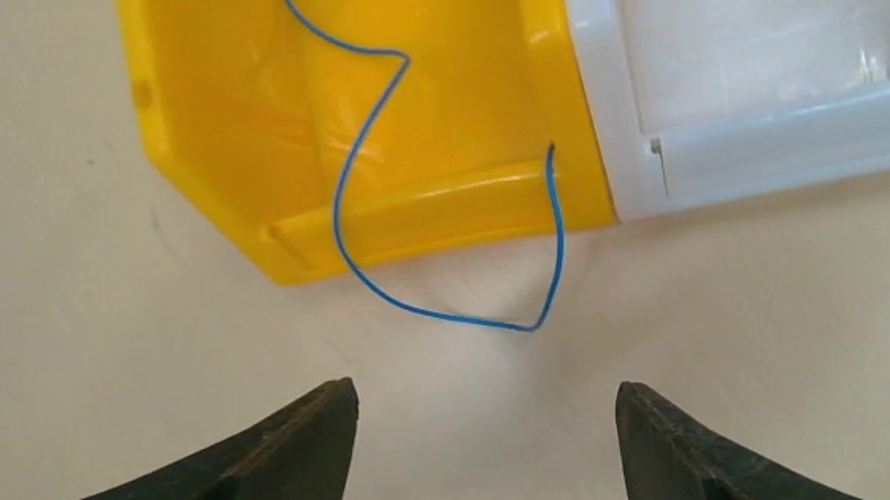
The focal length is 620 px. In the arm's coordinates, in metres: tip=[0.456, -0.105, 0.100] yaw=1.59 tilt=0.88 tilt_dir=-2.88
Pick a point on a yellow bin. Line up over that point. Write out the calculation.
Yellow bin: at (253, 108)
Going straight down, the gripper lands at: (555, 358)
Gap right in the picture ≈ -0.092 m
Gap up in the picture ≈ 0.086 m
Picture right, in the arm's axes = (cos(yaw), sin(yaw)) = (cos(1.59), sin(1.59)) = (-0.019, 1.000)
Picture up, in the arm's axes = (-sin(yaw), cos(yaw)) = (-1.000, -0.019)
Move = gap right · picture right + gap up · picture up = -0.092 · (-0.019, 1.000) + 0.086 · (-1.000, -0.019) = (-0.084, -0.094) m
Target = tip + move = (0.456, -0.105) + (-0.084, -0.094) = (0.372, -0.199) m
Distance to move = √((-0.084)² + (-0.094)²) = 0.126 m
Lined up already (within 0.02 m)? 0.126 ≥ 0.02, so no
